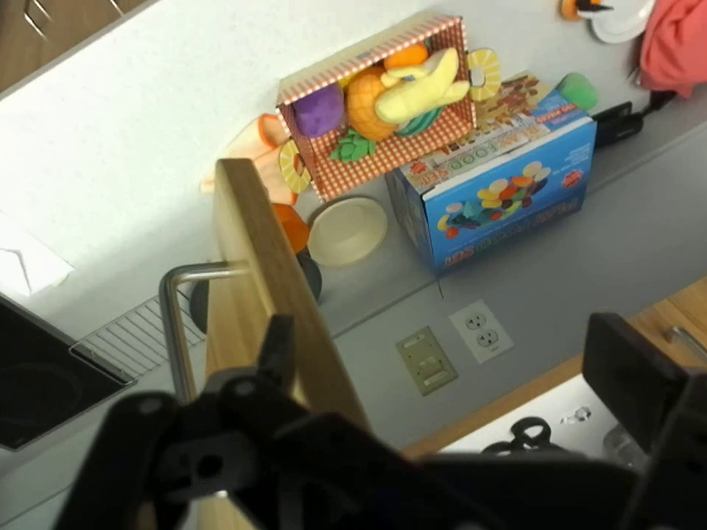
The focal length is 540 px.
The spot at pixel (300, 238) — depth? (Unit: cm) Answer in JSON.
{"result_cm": 88.7}
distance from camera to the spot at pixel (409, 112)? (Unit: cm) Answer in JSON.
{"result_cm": 71.5}
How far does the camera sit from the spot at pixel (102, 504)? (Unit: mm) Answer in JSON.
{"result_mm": 82}
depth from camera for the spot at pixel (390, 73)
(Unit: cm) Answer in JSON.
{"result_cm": 72.3}
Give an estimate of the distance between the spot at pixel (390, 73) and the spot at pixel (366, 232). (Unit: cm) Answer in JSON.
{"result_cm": 35.6}
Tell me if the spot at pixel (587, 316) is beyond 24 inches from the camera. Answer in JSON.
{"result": true}
